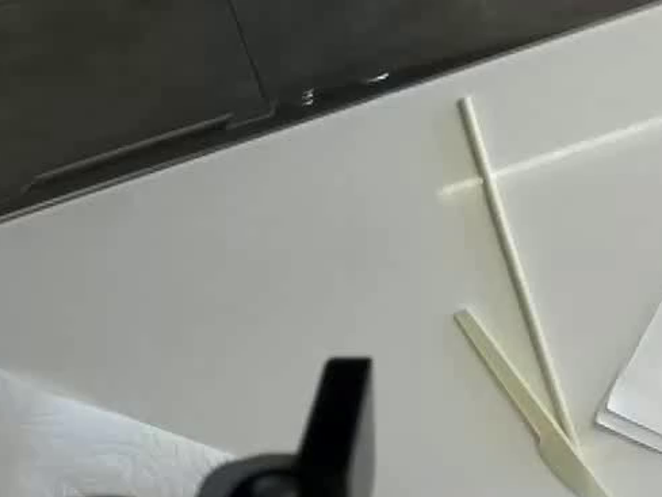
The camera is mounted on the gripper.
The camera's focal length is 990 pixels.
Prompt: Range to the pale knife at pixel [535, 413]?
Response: 517 mm

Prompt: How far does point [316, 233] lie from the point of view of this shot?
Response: 508 mm

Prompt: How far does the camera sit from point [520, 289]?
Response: 508 mm

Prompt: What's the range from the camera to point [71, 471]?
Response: 535 mm

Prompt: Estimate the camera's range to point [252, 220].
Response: 508 mm

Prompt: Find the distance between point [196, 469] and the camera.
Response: 533 mm

